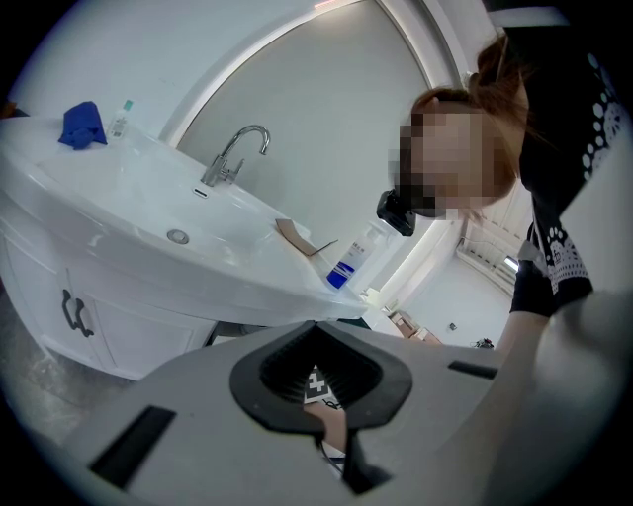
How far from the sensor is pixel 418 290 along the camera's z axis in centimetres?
281.7

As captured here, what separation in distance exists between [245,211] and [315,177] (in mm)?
507

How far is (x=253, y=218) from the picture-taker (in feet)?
1.742

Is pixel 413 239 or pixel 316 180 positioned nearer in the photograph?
pixel 316 180

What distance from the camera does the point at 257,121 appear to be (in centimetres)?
54.4

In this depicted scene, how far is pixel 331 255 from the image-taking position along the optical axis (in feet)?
4.248

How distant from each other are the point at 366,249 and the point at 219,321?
1.292ft

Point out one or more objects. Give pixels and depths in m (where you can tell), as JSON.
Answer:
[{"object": "blue cloth", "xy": [81, 123]}, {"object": "bottle", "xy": [349, 264], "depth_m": 0.412}, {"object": "faucet", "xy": [217, 168], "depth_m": 0.409}]

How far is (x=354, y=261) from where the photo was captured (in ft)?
1.341

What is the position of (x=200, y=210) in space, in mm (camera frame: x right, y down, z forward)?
(-355, -125, 390)

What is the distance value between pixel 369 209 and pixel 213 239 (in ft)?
3.773

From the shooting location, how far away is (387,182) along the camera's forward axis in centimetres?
112.6

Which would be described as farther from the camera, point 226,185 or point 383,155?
point 383,155

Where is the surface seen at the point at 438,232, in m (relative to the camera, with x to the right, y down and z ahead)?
(1.915, -0.283, 1.906)

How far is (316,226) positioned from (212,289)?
919 millimetres

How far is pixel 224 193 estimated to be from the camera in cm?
47.1

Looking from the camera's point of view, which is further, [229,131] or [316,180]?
[316,180]

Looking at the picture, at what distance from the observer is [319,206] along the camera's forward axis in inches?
37.99
